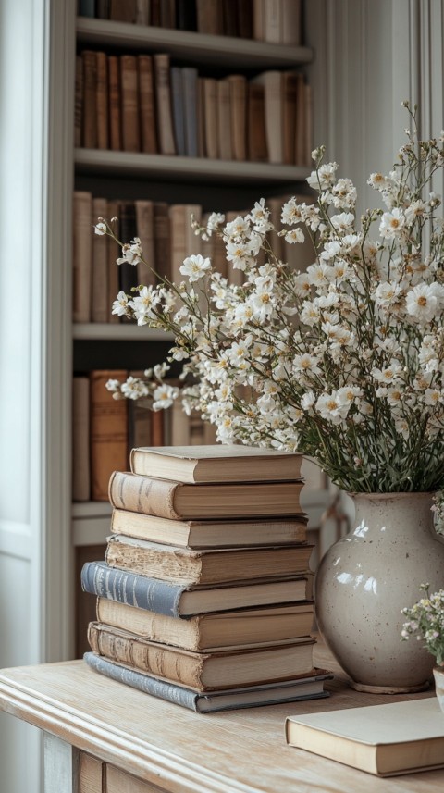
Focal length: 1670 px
- Test: the stack of books at column 207, row 578 width greater than 0.3 ft?
- Yes
- How long is the brown leather book at column 81, row 255, measured along its longest visible side? I need it in feet.
- Roughly 0.7 ft
- What is the length of the bookshelf shelf at column 191, row 44 at its widest or tallest, whichever is longer? I need it in feet.
- Roughly 1.3 ft
- closest to cam between the brown leather book at column 81, row 255 and the stack of books at column 207, row 578?
- The stack of books
- Pick the farther one: the bookshelf shelf at column 191, row 44 or the book spine at column 143, row 682.
- The bookshelf shelf
